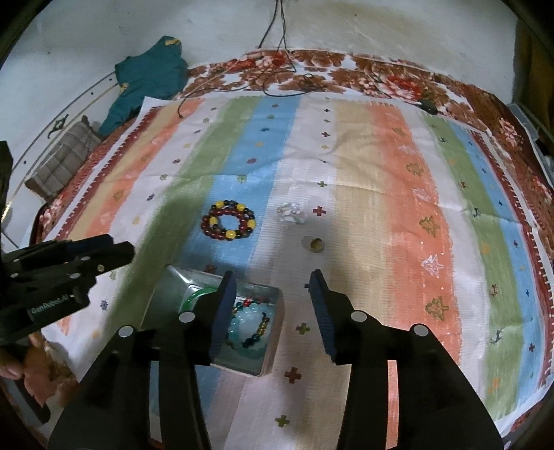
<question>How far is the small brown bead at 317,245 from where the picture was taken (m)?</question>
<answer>I'd estimate 0.292 m.</answer>
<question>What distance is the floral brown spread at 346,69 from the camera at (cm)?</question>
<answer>It's 62.7 cm away.</answer>
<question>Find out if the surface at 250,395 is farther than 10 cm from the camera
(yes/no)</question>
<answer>yes</answer>
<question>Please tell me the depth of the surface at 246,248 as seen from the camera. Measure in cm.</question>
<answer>It's about 30.6 cm away.</answer>
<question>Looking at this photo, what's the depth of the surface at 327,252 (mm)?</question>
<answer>About 286 mm.</answer>
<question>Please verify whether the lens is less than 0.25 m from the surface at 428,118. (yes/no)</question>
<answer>no</answer>
